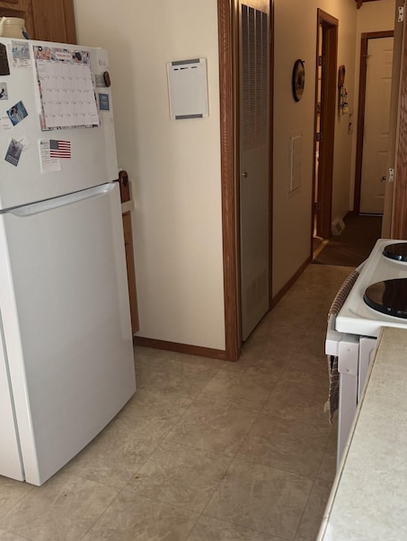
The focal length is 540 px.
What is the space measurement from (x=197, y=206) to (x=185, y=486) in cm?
145

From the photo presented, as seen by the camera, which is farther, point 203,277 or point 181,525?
point 203,277

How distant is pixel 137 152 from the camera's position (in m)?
2.98

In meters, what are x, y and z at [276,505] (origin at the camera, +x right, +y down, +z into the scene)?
(0.27, 0.87, 2.03)

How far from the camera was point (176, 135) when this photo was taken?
113 inches

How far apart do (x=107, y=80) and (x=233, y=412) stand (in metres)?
1.65

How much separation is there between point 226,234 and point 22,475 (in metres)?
1.53

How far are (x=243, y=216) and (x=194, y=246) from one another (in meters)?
0.34

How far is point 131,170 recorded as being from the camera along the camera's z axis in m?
3.02

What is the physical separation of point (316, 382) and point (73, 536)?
1.48m

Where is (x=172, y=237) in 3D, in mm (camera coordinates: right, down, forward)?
(-176, -192, 3055)

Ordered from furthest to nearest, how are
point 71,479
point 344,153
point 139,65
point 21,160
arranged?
1. point 344,153
2. point 139,65
3. point 71,479
4. point 21,160

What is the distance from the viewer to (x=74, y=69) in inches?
81.7

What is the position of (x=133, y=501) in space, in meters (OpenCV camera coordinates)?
(-0.27, 0.88, 2.06)

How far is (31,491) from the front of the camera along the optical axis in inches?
83.5

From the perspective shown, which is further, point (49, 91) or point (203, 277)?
point (203, 277)

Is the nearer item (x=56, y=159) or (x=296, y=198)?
(x=56, y=159)

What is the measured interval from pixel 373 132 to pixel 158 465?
5.42 m

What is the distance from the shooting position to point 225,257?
116 inches

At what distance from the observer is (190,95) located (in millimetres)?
2748

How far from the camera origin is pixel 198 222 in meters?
2.96

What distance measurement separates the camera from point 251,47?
120 inches

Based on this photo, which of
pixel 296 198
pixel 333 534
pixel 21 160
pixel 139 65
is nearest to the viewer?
pixel 333 534
